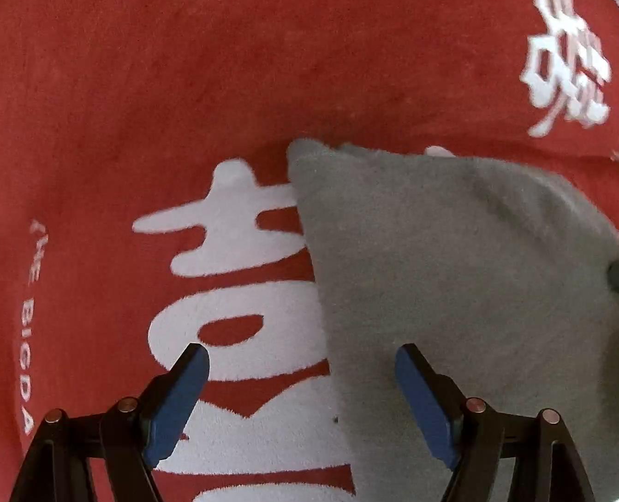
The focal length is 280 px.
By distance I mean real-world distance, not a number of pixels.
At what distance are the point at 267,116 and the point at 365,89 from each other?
0.263 ft

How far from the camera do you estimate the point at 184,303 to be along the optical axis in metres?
0.208

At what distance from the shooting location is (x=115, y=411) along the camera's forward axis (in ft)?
0.206

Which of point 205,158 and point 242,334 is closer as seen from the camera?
point 242,334

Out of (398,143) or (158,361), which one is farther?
(398,143)

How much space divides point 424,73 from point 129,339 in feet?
1.087

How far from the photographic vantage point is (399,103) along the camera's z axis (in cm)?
20.8

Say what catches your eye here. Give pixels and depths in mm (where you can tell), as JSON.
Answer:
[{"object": "small grey fleecy cloth", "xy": [461, 288]}, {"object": "red blanket", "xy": [161, 95], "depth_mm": 162}]

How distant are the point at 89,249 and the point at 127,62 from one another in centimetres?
21.1

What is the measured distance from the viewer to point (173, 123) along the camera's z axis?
0.615 feet

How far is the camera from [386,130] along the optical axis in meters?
0.239

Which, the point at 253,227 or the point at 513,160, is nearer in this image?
the point at 253,227

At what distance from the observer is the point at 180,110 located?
0.588ft

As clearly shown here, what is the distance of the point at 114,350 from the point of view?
0.653 ft

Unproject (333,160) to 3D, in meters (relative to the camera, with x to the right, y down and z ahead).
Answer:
(0.019, -0.073, 0.218)

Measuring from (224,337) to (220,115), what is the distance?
0.167 m

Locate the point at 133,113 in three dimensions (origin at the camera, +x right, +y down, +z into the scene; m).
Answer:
(-0.131, -0.107, 0.167)

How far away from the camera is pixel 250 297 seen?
20.3 cm
